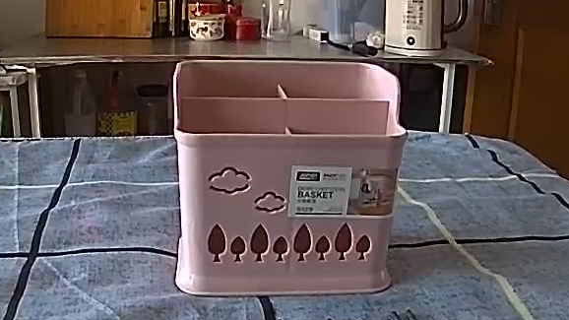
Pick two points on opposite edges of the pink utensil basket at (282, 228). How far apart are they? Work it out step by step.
Actual size ≈ 13.9 cm
Opposite edges: (178, 178), (398, 177)
Size in the image = √((398 − 178)² + (178 − 177)²) = 220 px
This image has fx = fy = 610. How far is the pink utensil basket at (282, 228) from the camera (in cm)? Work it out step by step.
Distance from the camera = focal length × actual size / size in the image = 610 × 13.9 / 220 = 38.5 cm
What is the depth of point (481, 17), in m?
1.42
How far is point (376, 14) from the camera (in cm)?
151.2
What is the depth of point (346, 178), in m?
0.37
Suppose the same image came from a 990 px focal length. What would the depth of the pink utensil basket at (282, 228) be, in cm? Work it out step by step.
Distance from the camera = focal length × actual size / size in the image = 990 × 13.9 / 220 = 62.5 cm
